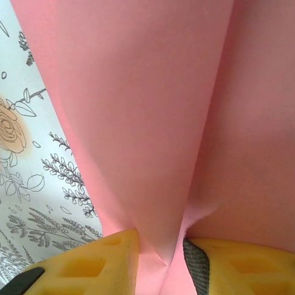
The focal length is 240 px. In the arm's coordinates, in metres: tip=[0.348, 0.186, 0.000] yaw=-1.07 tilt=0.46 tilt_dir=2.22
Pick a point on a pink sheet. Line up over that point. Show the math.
Pink sheet: at (123, 92)
Spot straight below the gripper: (171, 238)
Offset right in the picture ≈ -0.014 m
Offset up in the picture ≈ 0.056 m
Picture right, in the arm's axes = (cos(yaw), sin(yaw)) = (cos(-1.07), sin(-1.07)) = (0.480, -0.877)
Picture up, in the arm's axes = (-sin(yaw), cos(yaw)) = (0.877, 0.480)
Move = offset right × picture right + offset up × picture up = -0.014 × (0.480, -0.877) + 0.056 × (0.877, 0.480) = (0.042, 0.039) m
New position = tip + move = (0.348, 0.186) + (0.042, 0.039) = (0.390, 0.225) m
Length of the move = √(0.042² + 0.039²) = 0.057 m
Lined up before moving (within 0.02 m)? 0.057 ≥ 0.02, so no
